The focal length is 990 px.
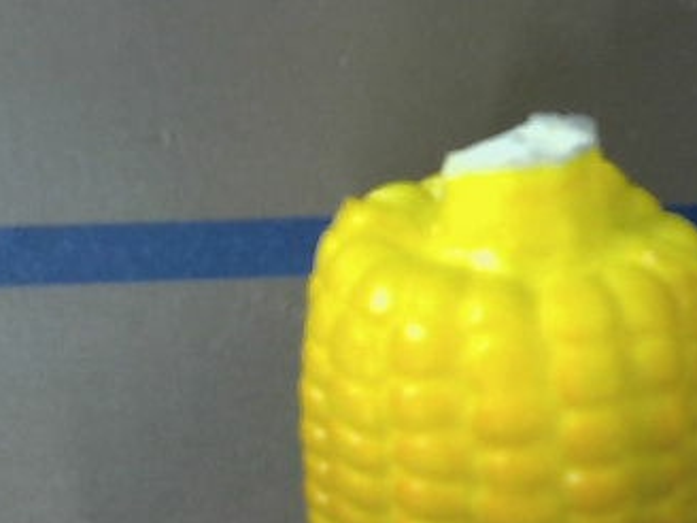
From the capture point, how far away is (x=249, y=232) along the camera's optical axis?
0.16 meters

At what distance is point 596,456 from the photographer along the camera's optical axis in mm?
91

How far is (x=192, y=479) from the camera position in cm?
17.6

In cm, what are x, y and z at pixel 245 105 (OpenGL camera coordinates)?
(-1.6, 2.4, -15.0)

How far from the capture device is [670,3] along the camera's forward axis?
0.14m

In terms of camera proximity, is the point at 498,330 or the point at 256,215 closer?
the point at 498,330

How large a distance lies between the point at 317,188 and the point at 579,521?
77 mm

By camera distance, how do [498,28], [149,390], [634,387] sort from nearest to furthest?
[634,387] → [498,28] → [149,390]

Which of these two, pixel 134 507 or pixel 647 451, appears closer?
pixel 647 451

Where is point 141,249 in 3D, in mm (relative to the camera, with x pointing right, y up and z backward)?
(-33, 2, -160)

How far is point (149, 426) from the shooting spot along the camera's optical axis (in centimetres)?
17.2

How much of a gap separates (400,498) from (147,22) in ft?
0.27

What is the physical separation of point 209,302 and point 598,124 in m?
0.07

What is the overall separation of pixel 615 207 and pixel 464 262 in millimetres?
17

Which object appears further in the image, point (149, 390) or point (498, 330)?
point (149, 390)

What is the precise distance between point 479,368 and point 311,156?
70 mm

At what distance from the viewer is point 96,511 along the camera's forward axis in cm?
17.9

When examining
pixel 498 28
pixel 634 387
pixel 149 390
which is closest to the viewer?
pixel 634 387

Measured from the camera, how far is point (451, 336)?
0.09 metres

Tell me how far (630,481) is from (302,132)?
7.9cm

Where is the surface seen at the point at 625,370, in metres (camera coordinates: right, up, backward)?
(0.026, -0.010, -0.090)

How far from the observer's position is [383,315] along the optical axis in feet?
0.31

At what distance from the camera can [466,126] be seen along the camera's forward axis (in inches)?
5.93
